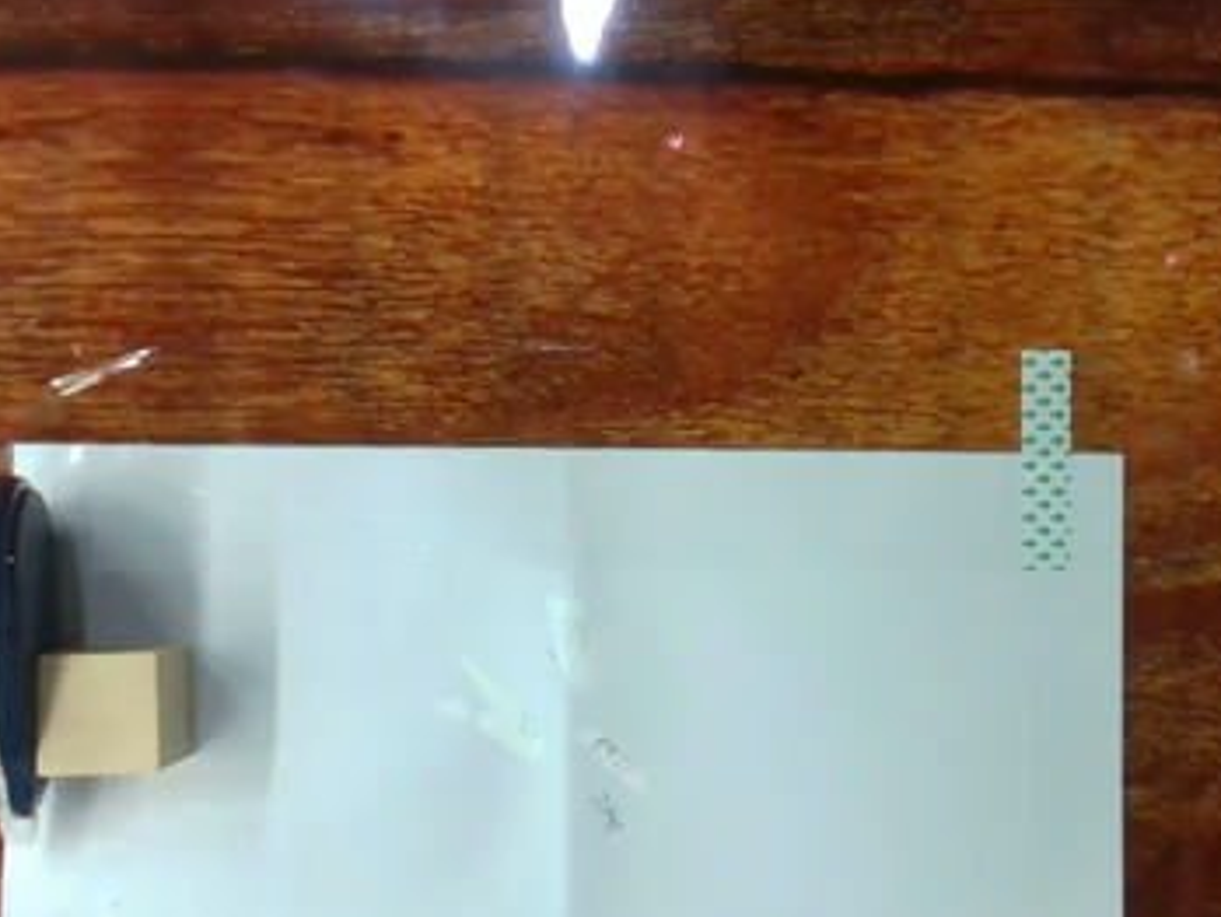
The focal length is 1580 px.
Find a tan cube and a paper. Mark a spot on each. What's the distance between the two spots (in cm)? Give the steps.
Tan cube: at (110, 694), depth: about 39.3 cm
Paper: at (662, 712), depth: about 42.5 cm
Gap in the image plane: about 13.7 cm
Depth gap = 42.5 - 39.3 = 3.2 cm
Total distance = sqrt(gap in the image plane^2 + depth gap^2) = sqrt(13.7^2 + 3.2^2) = 14.1 cm
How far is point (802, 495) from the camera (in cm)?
42.6
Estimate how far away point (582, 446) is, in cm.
42.5
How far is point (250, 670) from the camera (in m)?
0.424
